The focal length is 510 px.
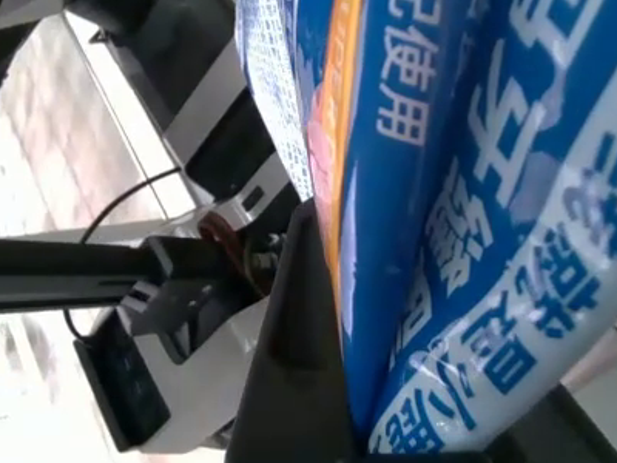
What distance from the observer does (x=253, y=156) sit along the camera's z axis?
21.74 inches

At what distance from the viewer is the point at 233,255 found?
435 millimetres

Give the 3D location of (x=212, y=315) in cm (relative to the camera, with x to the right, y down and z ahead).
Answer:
(-8.8, 7.8, 46.2)

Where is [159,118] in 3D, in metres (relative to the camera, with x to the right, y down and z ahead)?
(-0.184, -0.140, 0.622)

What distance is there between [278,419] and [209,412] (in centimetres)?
45.1

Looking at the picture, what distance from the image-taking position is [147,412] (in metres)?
0.524

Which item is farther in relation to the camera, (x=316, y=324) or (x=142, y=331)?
(x=142, y=331)

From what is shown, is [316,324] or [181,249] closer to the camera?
[316,324]

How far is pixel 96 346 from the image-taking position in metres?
0.547

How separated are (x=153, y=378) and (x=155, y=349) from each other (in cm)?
3.3

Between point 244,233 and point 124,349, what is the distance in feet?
0.668

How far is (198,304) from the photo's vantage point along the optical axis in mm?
449

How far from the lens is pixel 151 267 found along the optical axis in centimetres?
38.4

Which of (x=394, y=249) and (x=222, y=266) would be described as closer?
(x=394, y=249)

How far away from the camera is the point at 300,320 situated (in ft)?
0.269

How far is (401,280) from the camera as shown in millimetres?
64

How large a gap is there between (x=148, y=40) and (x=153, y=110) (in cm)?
8.5
